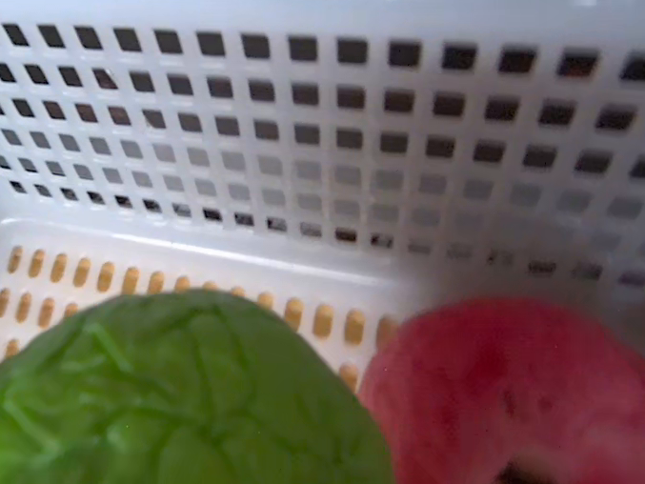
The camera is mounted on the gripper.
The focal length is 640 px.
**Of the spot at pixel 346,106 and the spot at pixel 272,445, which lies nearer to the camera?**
the spot at pixel 272,445

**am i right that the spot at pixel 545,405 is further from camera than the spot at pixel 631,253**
nope

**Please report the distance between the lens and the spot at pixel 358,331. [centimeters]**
approximately 20.8 centimeters

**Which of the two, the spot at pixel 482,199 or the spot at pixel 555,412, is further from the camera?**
the spot at pixel 482,199

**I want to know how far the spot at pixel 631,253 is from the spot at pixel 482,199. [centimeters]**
approximately 3.8 centimeters

